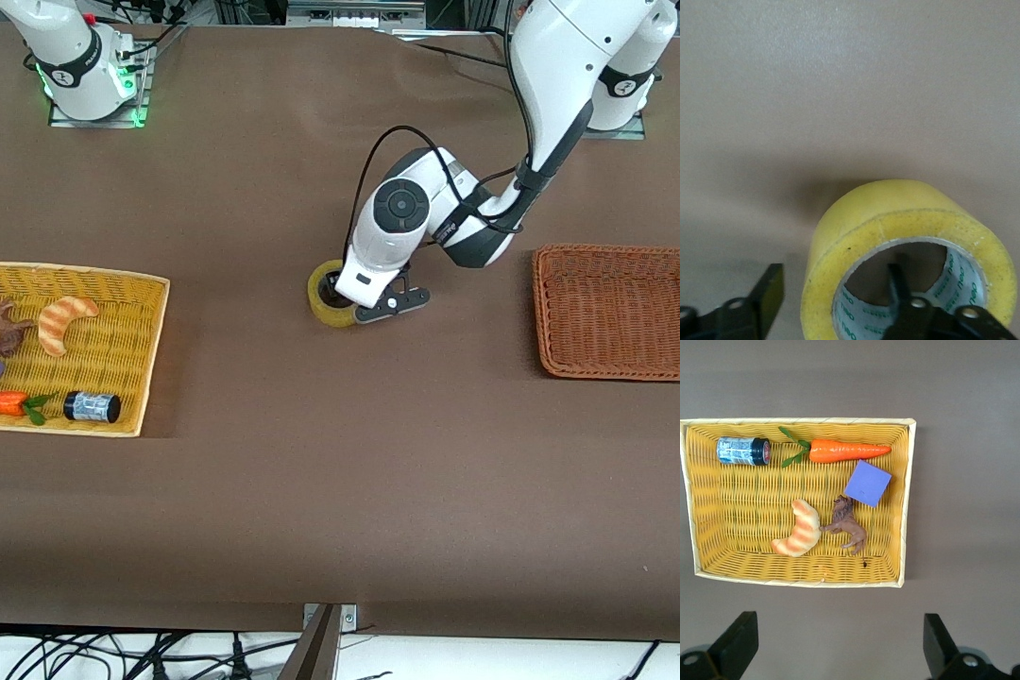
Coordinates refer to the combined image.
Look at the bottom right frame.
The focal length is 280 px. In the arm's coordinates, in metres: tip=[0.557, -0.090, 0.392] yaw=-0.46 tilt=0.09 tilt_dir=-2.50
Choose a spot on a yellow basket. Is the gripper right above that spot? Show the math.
Yellow basket: at (692, 508)
Going straight down, the gripper lands at: (862, 509)
Offset right in the image ≈ -0.297 m
Offset up in the image ≈ 0.012 m
Image right, in the arm's axes = (cos(yaw), sin(yaw)) = (cos(-0.46), sin(-0.46)) = (0.896, -0.444)
Image up, in the arm's axes = (-sin(yaw), cos(yaw)) = (0.444, 0.896)
Move = offset right × image right + offset up × image up = -0.297 × (0.896, -0.444) + 0.012 × (0.444, 0.896) = (-0.261, 0.143) m
New position = tip + move = (0.557, -0.090) + (-0.261, 0.143) = (0.296, 0.053) m
Length of the move = √((-0.261)² + 0.143²) = 0.298 m
Lined up (within 0.02 m)? 0.298 ≥ 0.02, so no
